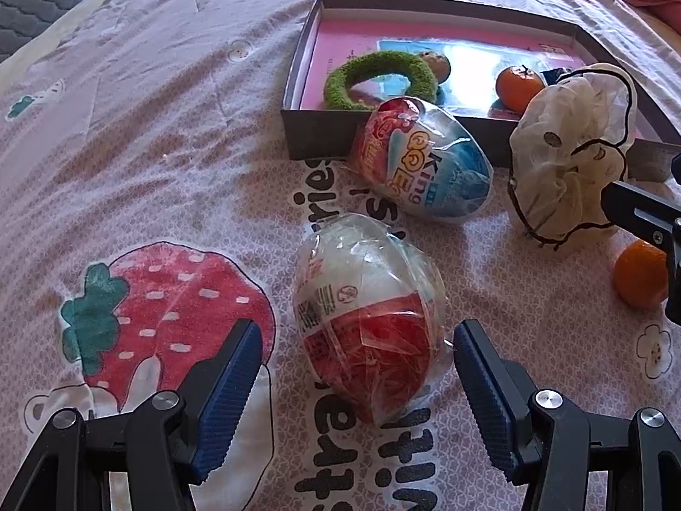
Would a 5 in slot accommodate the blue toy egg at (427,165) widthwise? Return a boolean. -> True
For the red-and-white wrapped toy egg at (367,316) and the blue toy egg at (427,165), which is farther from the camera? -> blue toy egg
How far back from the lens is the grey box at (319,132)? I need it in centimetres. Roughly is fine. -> 21
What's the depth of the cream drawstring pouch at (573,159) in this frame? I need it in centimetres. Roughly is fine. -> 17
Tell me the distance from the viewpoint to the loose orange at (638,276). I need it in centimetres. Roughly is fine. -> 15
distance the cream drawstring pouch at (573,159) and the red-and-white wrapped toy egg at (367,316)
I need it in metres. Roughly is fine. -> 0.14
